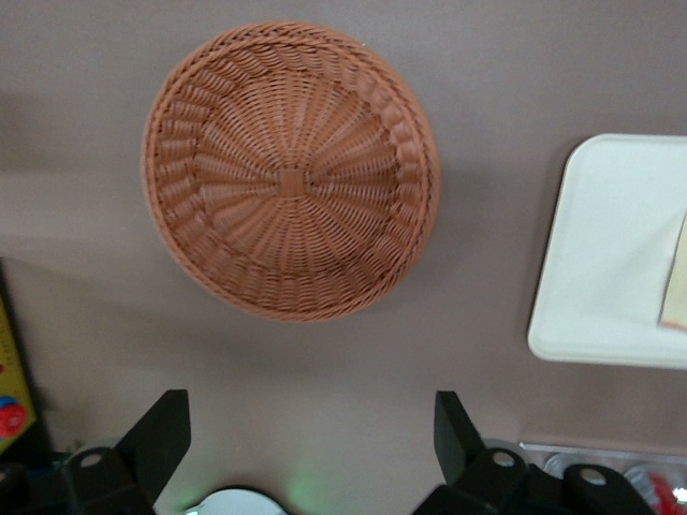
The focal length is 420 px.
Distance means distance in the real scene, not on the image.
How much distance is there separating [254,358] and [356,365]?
5.35 inches

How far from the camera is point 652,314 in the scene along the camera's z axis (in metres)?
0.487

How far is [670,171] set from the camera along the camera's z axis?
1.392ft

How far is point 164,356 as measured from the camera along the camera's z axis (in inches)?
22.19

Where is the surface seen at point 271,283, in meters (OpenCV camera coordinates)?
(-0.087, 0.024, 0.481)

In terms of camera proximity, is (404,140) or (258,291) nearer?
(404,140)

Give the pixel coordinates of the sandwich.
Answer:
(676,291)

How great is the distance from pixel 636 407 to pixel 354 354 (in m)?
0.373

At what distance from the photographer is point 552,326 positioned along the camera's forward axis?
502 mm

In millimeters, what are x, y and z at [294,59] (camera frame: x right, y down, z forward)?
(-48, -188, 383)

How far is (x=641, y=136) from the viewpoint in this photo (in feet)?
1.355

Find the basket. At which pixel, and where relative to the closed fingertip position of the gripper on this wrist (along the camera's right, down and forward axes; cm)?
(289, 172), offset (-4.8, -14.9, 27.7)

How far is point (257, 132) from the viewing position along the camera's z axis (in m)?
0.429

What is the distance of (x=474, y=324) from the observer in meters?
0.510

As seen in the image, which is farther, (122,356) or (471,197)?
(122,356)

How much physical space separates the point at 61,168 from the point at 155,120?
0.563 ft

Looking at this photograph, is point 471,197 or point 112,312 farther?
point 112,312

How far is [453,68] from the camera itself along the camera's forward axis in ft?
1.322

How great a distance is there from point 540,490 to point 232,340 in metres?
0.490
